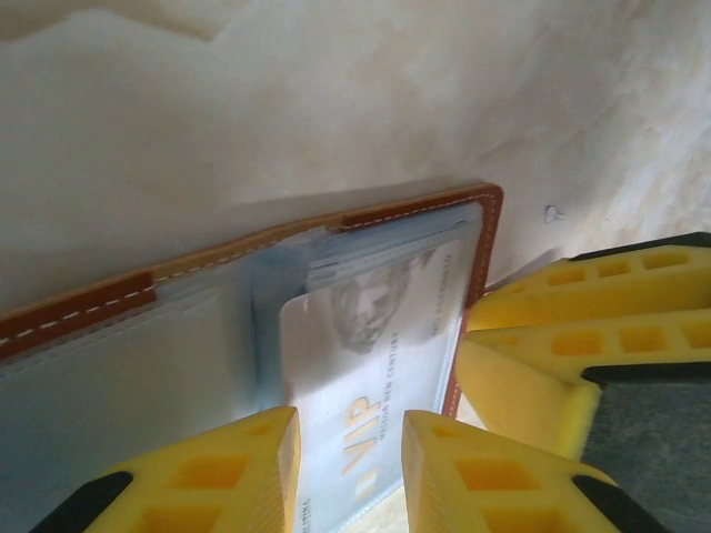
Which of these is closer to the viewer: pixel 149,207 or the credit card seen at 367,379? -> Pixel 149,207
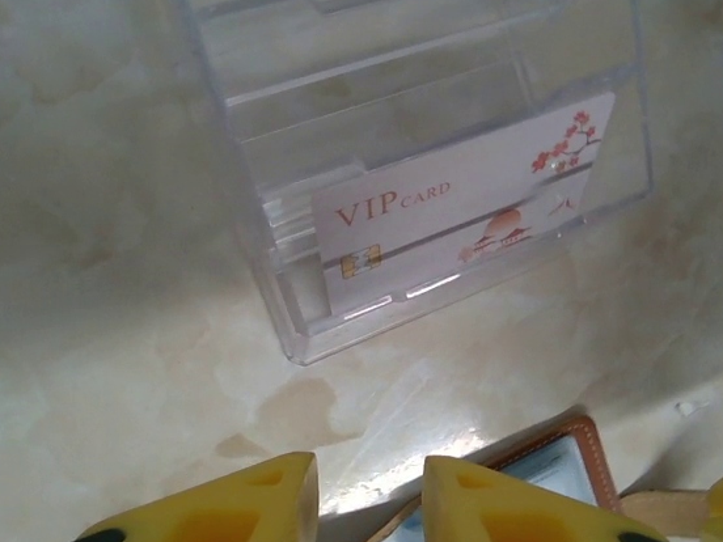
Which of these is closer to the viewer: pixel 514,22 or pixel 123,312? -> Pixel 123,312
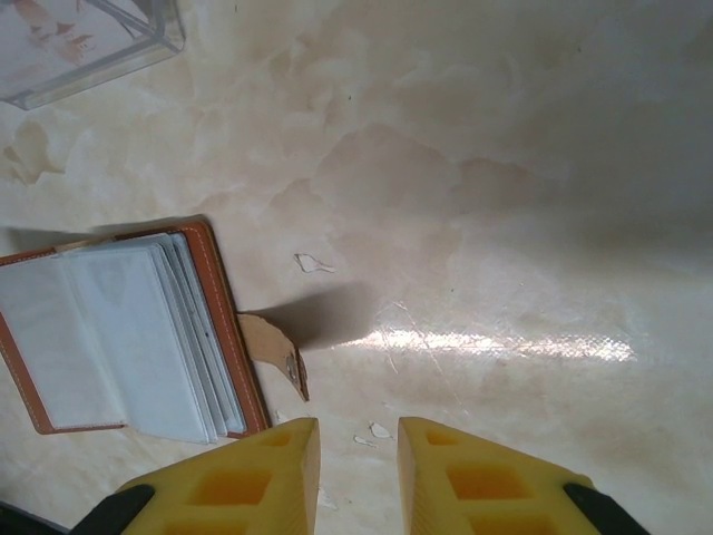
Which of these is closer to the viewer: pixel 596,421 or pixel 70,191? -> Pixel 596,421
